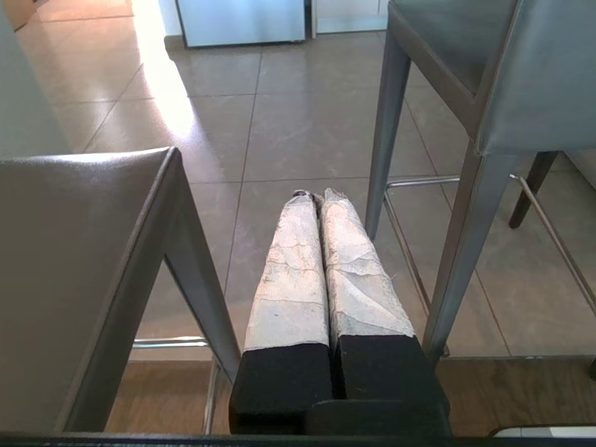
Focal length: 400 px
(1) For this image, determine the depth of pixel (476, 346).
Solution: Around 853 millimeters
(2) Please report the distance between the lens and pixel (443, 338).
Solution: Around 664 millimeters
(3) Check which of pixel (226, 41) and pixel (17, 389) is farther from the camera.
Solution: Pixel (226, 41)
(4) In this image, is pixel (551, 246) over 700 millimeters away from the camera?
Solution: Yes
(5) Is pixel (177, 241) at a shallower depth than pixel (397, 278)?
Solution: Yes
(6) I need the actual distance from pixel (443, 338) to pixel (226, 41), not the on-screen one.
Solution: Around 1946 millimeters
